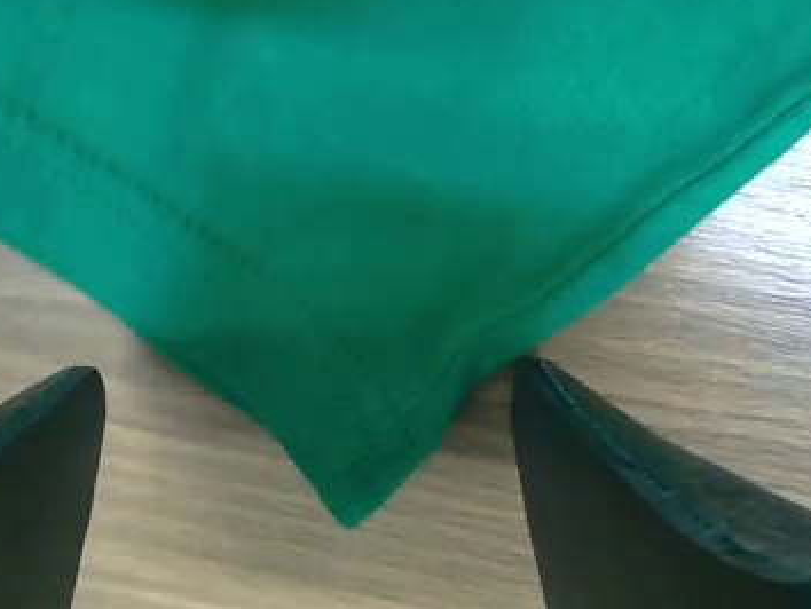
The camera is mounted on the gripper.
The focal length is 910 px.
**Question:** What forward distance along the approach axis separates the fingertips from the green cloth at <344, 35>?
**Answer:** 29 mm

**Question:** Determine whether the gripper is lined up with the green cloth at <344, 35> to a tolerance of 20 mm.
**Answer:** nope

